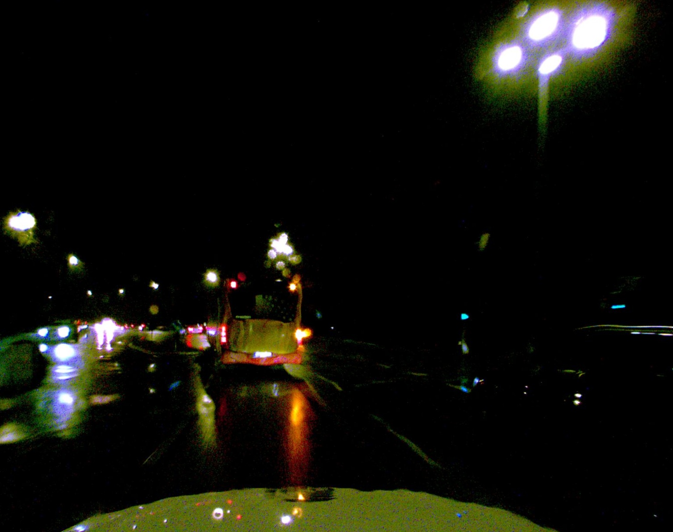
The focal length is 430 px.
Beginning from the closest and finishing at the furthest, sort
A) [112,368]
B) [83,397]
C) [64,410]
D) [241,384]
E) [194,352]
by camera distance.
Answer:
1. [64,410]
2. [83,397]
3. [241,384]
4. [112,368]
5. [194,352]

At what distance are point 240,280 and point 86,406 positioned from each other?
6.18m

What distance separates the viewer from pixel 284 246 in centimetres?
3970

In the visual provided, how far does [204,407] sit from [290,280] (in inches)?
246

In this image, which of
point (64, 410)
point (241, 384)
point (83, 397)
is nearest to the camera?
point (64, 410)

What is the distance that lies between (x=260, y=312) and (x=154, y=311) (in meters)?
10.5

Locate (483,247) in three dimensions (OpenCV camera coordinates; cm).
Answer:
(715, -81, 2231)

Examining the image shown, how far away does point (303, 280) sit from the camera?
43.9 ft

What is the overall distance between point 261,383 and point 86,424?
6.71 meters

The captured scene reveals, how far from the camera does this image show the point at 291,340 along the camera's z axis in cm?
1297

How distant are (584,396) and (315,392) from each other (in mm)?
6651

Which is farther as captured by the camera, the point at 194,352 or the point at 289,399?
the point at 194,352

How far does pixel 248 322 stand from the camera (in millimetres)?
12673

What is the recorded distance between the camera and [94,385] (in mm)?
9499

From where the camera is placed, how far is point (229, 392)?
1224 centimetres

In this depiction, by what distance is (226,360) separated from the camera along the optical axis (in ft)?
40.6

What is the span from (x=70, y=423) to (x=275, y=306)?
754 centimetres

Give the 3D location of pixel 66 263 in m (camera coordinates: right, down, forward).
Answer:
(-24.47, -0.36, 37.21)

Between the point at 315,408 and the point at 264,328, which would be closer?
the point at 315,408

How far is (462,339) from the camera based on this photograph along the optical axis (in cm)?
2813

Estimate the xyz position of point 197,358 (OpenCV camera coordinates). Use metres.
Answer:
(-6.15, 4.01, 18.30)

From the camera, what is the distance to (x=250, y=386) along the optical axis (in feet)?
40.9

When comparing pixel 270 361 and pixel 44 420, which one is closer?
pixel 44 420
